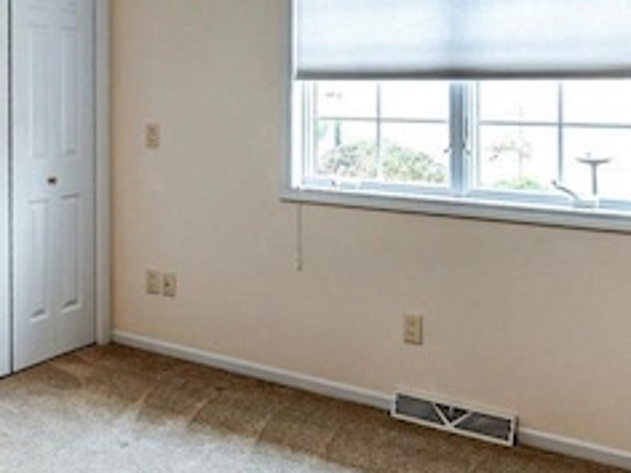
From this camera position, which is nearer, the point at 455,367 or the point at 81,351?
the point at 455,367

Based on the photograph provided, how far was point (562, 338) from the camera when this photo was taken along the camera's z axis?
3919 mm

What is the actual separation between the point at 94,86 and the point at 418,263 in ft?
6.17

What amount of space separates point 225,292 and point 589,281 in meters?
1.64

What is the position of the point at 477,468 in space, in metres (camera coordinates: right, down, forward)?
(0.56, 0.84, 3.71)

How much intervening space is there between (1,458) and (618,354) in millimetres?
2235

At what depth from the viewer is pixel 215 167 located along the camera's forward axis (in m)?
4.74

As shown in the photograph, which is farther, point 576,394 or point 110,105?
point 110,105

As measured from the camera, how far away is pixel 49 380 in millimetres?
4432

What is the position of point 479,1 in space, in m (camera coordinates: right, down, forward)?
(0.58, -0.86, 4.02)

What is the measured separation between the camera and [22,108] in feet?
14.8

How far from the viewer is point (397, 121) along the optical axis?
4358 millimetres

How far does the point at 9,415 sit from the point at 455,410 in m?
1.80

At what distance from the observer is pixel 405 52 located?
4218mm

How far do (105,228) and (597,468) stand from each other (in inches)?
101

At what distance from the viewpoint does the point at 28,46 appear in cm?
452

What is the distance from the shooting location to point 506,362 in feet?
13.3

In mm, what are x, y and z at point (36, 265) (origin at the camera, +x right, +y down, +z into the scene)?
(-1325, 133, 4648)

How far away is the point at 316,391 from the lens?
4.49 meters

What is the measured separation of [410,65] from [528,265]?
0.92 m
